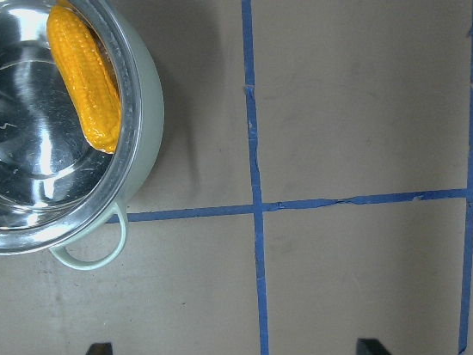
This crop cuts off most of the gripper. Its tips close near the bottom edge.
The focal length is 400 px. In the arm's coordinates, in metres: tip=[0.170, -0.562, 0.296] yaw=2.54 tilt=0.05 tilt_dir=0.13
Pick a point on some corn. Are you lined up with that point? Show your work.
Corn: at (81, 64)
Spot straight below the gripper: (223, 224)
Offset right in the picture ≈ -0.120 m
Offset up in the picture ≈ 0.158 m
Picture right, in the arm's axes = (cos(yaw), sin(yaw)) = (cos(2.54), sin(2.54)) = (-0.824, 0.566)
Picture up, in the arm's axes = (-sin(yaw), cos(yaw)) = (-0.566, -0.824)
Move = offset right · picture right + offset up · picture up = -0.120 · (-0.824, 0.566) + 0.158 · (-0.566, -0.824) = (0.009, -0.198) m
Goal = tip + move = (0.170, -0.562) + (0.009, -0.198) = (0.179, -0.760) m
Length of the move = √(0.009² + (-0.198)²) = 0.198 m
Lined up (within 0.02 m)? 0.198 ≥ 0.02, so no
